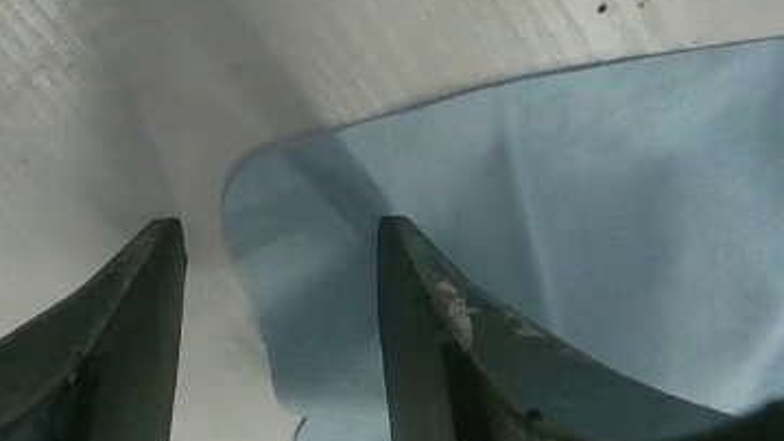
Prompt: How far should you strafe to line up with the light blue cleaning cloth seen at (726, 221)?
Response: Right 8.2 centimetres

